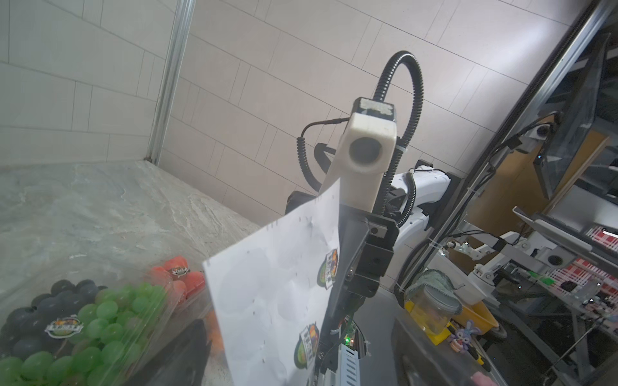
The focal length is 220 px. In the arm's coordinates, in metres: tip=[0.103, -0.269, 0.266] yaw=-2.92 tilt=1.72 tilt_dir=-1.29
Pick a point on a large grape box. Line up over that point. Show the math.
Large grape box: at (82, 318)
Where the gripper would land: (288, 347)
Offset right in the image: about -0.168 m
Offset up in the image: about 0.105 m
Image right, in the arm's axes = (cos(yaw), sin(yaw)) = (cos(-2.92), sin(-2.92)) = (-0.976, -0.220)
Image up, in the arm's axes = (-sin(yaw), cos(yaw)) = (0.220, -0.976)
Move = offset right * image right + offset up * image up = -0.168 * (-0.976, -0.220) + 0.105 * (0.220, -0.976) = (0.187, -0.066) m
New position = tip + move = (0.103, -0.269) + (0.187, -0.066) = (0.290, -0.335) m
Distance to move = sqrt(0.187^2 + (-0.066)^2) = 0.198 m
Lined up before moving (within 0.02 m)? 0.198 >= 0.02, so no
